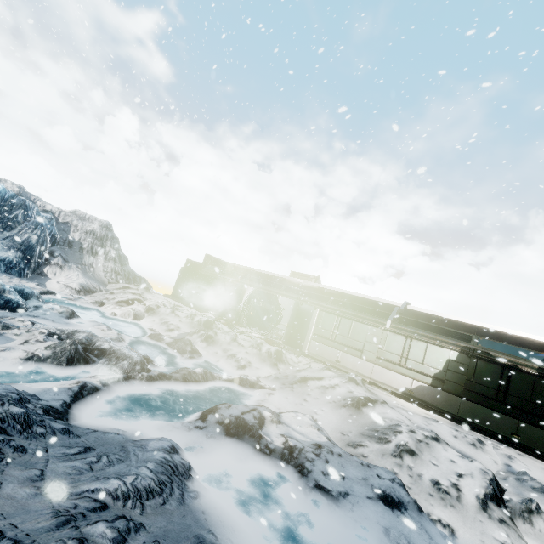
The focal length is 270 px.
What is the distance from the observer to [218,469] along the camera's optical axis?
5.37m

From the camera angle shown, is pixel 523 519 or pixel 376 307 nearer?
pixel 523 519

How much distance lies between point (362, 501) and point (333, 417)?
3481 mm

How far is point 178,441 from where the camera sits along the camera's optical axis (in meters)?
5.73

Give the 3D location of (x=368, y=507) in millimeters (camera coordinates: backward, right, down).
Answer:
(-5484, 1945, 4739)

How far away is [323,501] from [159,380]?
5.40 meters

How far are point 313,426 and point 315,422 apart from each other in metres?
0.44

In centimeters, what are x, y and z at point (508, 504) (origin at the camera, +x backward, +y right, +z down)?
(-660, 575, 564)

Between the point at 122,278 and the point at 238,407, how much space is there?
19.5 m

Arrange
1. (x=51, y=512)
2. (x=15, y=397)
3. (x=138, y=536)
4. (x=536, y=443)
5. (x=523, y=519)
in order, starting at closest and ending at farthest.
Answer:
(x=51, y=512) → (x=138, y=536) → (x=15, y=397) → (x=523, y=519) → (x=536, y=443)

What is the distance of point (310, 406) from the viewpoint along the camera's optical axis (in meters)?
9.50

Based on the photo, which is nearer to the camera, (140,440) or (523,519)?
(140,440)

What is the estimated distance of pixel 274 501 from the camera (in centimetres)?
513

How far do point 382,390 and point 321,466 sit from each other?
8130mm

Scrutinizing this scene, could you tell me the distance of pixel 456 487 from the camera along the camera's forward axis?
6.48 m

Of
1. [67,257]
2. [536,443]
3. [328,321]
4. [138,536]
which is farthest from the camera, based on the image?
[67,257]

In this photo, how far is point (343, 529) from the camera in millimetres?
4840

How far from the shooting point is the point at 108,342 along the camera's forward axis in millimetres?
9016

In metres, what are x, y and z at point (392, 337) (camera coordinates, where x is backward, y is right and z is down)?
(-13.33, 5.89, 3.23)

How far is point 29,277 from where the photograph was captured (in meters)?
16.6

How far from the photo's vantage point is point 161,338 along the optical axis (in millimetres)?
12570

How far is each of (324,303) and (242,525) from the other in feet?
42.4

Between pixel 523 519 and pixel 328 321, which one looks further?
pixel 328 321
